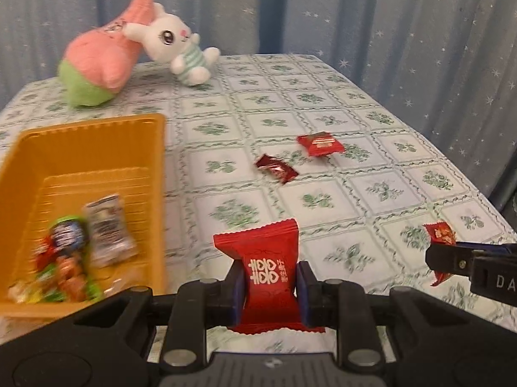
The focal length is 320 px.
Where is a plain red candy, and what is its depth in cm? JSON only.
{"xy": [266, 274], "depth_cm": 13.9}
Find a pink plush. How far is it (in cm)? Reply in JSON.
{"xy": [99, 63], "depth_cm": 43.2}
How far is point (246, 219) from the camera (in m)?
0.337
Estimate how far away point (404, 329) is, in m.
0.075
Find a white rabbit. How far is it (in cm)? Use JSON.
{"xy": [178, 47], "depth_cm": 51.1}
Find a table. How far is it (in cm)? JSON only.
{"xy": [366, 194], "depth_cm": 38.5}
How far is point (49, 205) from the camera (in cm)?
31.5
